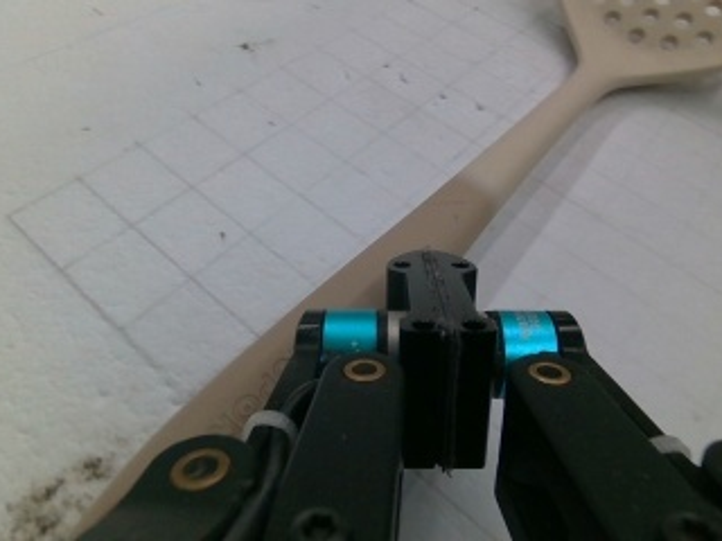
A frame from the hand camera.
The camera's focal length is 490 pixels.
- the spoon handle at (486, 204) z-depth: 14.6 cm
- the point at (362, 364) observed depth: 7.0 cm
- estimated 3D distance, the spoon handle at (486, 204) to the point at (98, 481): 11.9 cm
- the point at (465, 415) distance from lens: 7.4 cm
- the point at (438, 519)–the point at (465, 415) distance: 3.7 cm
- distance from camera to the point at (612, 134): 17.7 cm
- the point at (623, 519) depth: 4.4 cm
